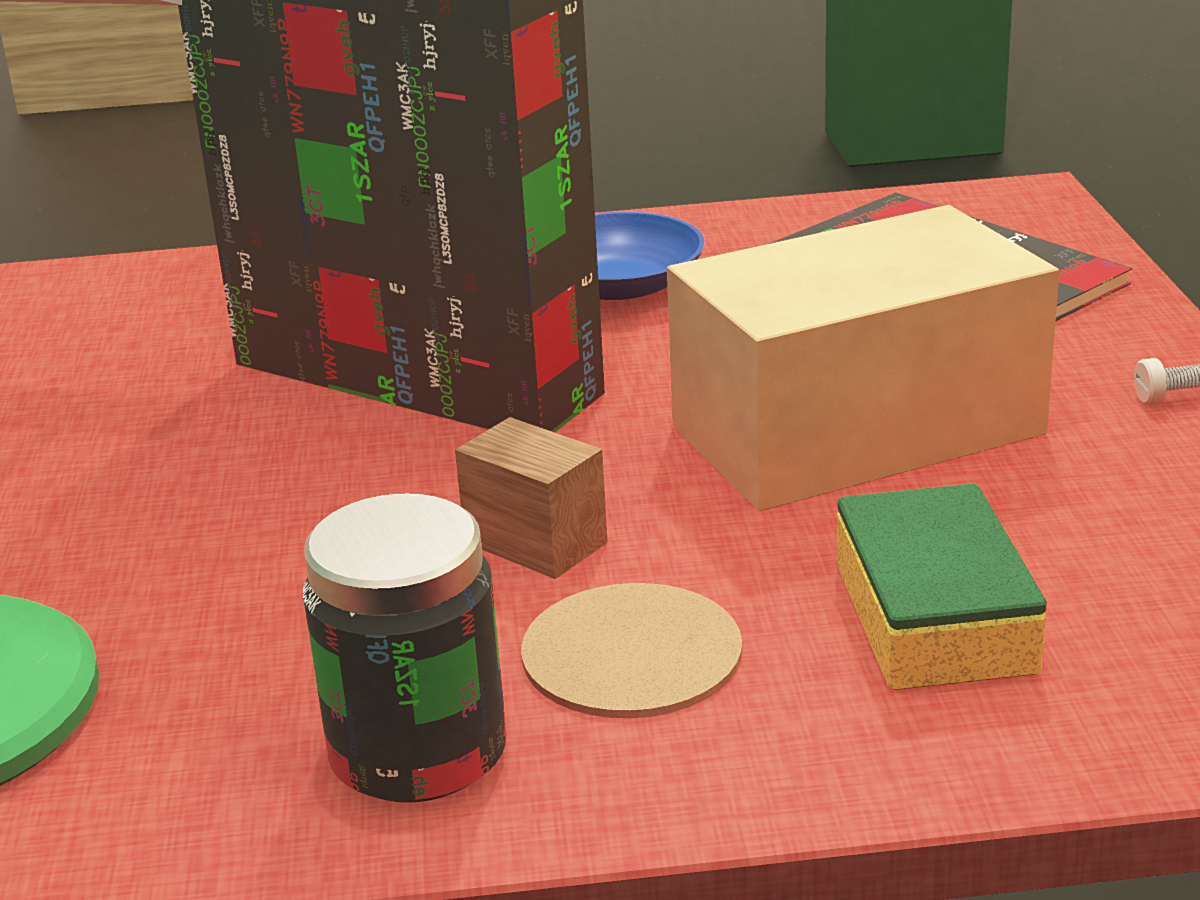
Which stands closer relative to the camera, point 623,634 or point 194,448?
point 623,634

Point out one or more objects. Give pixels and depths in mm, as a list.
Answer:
- box (860, 353): 849 mm
- sponge (939, 587): 739 mm

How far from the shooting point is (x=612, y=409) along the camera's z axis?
3.165ft

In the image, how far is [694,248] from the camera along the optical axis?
1099 mm

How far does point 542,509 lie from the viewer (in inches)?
31.90

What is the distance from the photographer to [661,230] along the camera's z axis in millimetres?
1129

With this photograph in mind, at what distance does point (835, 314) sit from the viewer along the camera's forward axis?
842mm

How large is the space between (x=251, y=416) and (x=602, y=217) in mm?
274

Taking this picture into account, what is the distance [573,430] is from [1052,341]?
24.2 cm

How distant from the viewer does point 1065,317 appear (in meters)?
1.034

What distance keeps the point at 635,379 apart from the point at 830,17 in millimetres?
2440

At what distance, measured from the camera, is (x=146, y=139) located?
11.805 feet

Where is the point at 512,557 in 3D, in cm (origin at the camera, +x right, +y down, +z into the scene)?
(-4.0, 4.9, 83.8)

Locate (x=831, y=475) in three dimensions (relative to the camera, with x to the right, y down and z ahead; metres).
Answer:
(0.109, 0.012, 0.874)

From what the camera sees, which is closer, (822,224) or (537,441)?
(537,441)

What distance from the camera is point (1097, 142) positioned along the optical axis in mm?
3315

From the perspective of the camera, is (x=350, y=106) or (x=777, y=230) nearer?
(x=350, y=106)

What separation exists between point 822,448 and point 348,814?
297 mm
